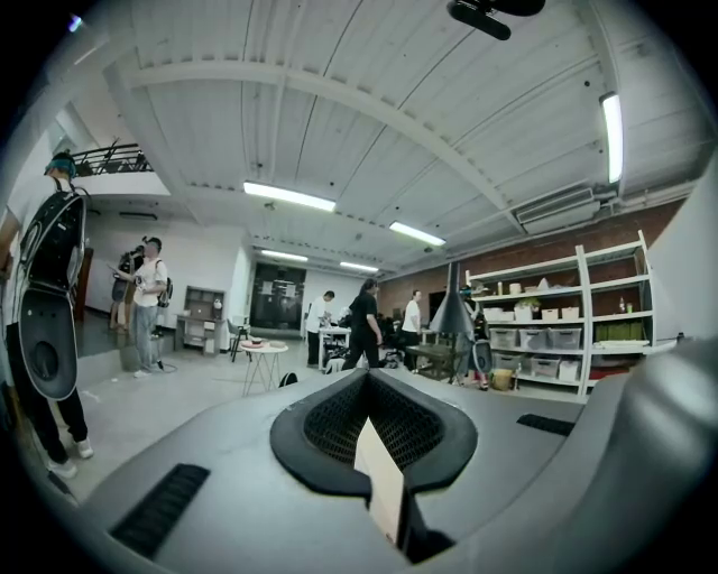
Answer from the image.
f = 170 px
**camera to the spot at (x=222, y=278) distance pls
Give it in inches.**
I'd say 118.8 in.

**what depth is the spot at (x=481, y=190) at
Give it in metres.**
Looks like 1.803 m.

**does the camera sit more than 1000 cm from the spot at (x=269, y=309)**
No.

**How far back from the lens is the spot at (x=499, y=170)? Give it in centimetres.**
That's 160.6 cm.

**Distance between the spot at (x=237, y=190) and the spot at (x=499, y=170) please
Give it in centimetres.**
Roughly 394.7 cm in a straight line.

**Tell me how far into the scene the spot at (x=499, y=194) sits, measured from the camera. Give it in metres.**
Around 2.008 m.

